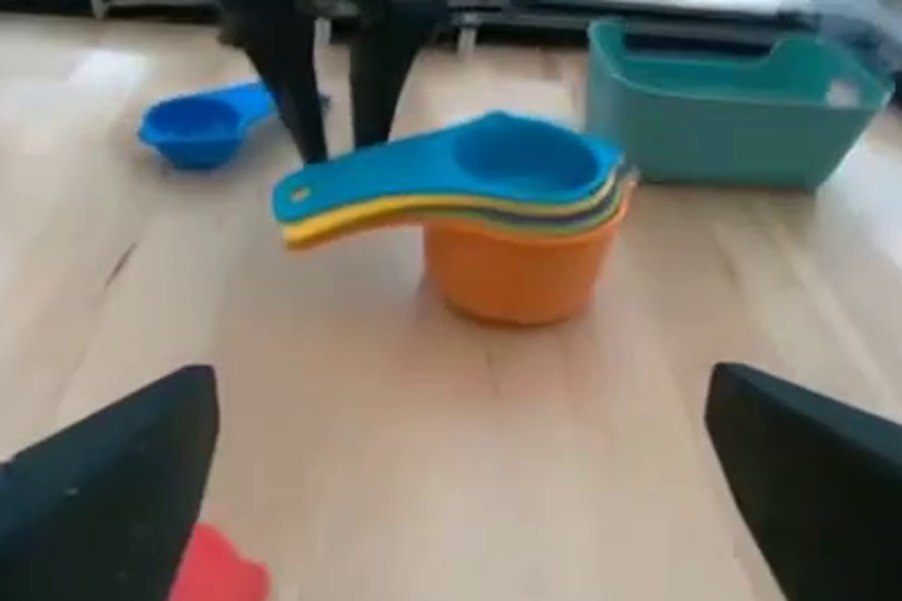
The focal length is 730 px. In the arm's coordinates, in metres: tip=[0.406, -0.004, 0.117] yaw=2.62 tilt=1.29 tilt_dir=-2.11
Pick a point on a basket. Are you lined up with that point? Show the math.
Basket: pixel (730, 102)
Where the gripper would land if lowered vertically: below the image
Gap right in the image ≈ 0.160 m
Gap up in the image ≈ 0.278 m
Image right, in the arm's axes = (cos(yaw), sin(yaw)) = (cos(2.62), sin(2.62)) = (-0.867, 0.498)
Image up, in the arm's axes = (-sin(yaw), cos(yaw)) = (-0.498, -0.867)
Move = gap right × image right + gap up × image up = 0.160 × (-0.867, 0.498) + 0.278 × (-0.498, -0.867) = (-0.277, -0.161) m
Target = tip + move = (0.406, -0.004) + (-0.277, -0.161) = (0.129, -0.165) m
Length of the move = √((-0.277)² + (-0.161)²) = 0.320 m
Lined up (within 0.02 m)? 0.320 ≥ 0.02, so no
